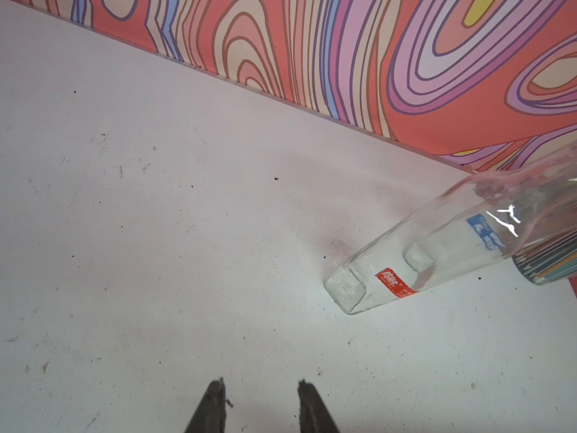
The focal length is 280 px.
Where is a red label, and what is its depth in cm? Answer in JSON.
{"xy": [386, 275], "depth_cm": 26.1}
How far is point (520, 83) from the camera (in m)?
0.452
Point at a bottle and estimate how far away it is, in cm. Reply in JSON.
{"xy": [498, 212], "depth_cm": 18.2}
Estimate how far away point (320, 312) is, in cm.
33.1
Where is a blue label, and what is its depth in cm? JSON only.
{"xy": [476, 221], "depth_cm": 19.1}
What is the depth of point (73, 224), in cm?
28.3
